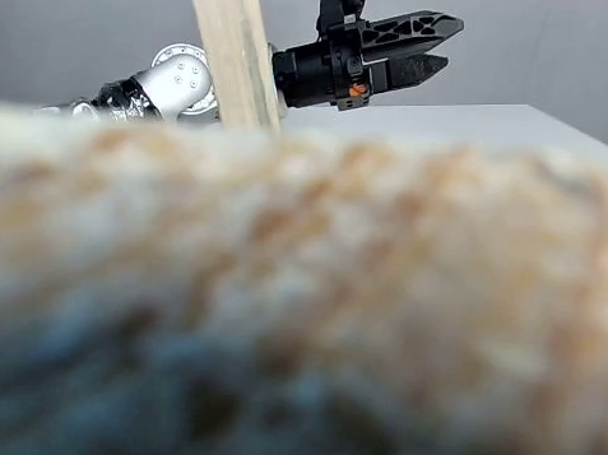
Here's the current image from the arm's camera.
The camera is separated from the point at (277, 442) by 0.081 metres.
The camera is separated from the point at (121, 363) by 0.094 metres.
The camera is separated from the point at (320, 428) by 0.086 metres.
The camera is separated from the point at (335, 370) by 0.098 metres.
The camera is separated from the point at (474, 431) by 0.092 metres.
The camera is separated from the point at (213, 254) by 0.125 metres.
